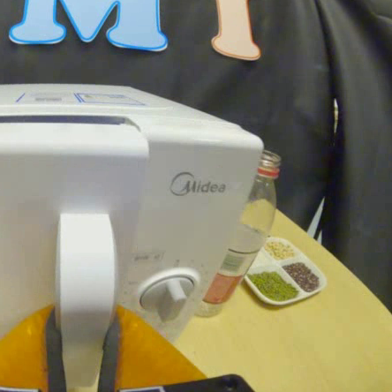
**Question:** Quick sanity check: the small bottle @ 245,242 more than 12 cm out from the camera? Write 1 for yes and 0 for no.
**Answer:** 1

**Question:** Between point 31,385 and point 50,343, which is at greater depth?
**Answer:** point 50,343

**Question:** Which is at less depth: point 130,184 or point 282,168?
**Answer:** point 130,184

